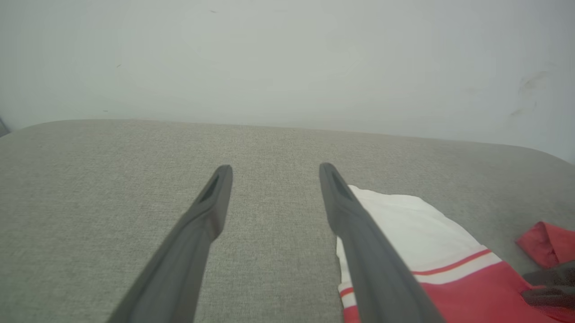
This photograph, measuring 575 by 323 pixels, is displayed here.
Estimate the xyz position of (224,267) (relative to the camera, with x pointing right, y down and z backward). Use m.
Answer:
(-0.048, 0.088, -0.170)

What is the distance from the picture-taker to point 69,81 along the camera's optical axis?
18.39 inches

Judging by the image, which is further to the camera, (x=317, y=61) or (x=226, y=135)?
(x=317, y=61)

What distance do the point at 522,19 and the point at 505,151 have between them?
0.33 meters

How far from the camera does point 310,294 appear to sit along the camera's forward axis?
0.529ft

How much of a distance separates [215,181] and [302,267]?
124 millimetres

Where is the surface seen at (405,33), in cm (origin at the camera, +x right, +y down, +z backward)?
(26.3, -26.7, -47.1)

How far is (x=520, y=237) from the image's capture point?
0.22 metres

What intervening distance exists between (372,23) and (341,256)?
0.47 m

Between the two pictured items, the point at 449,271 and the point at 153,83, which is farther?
the point at 153,83

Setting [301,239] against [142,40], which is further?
[142,40]

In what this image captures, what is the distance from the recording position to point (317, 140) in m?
0.36

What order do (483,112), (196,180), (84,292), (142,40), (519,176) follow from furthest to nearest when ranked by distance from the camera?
(483,112) > (142,40) > (519,176) > (196,180) > (84,292)

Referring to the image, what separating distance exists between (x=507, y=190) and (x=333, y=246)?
29.3 centimetres

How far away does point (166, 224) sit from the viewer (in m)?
0.20

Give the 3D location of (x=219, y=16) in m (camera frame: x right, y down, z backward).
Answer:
(-0.131, -0.273, -0.426)

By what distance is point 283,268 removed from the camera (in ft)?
0.57

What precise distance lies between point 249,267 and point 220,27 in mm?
447

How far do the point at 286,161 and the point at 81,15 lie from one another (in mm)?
500

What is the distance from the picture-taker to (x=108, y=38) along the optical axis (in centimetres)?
42.9

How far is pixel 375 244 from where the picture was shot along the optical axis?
0.06 metres

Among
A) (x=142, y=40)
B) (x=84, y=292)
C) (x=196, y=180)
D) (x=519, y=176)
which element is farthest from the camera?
(x=142, y=40)

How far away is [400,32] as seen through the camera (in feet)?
1.54
